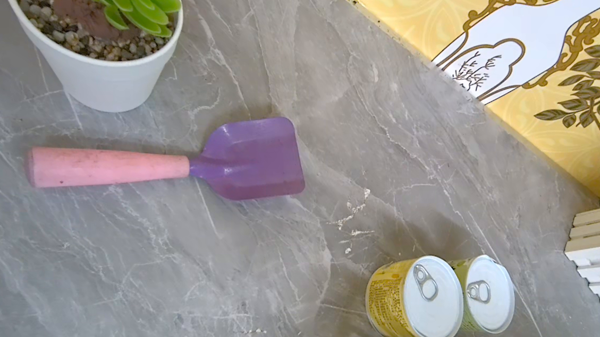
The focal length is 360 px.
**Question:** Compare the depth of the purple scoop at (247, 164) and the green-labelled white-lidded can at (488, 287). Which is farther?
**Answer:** The green-labelled white-lidded can lies farther out.

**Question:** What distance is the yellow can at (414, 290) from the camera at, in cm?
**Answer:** 32.6 centimeters.

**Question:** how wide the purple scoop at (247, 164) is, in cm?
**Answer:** I'd put it at 6.6 centimeters.

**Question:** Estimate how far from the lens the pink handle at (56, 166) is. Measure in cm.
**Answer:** The pink handle at (56, 166) sits about 23.5 centimeters away.

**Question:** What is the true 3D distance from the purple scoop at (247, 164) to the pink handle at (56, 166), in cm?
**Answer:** Looks like 13.8 centimeters.

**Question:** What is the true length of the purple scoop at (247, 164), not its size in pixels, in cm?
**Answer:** Around 9.7 centimeters long.

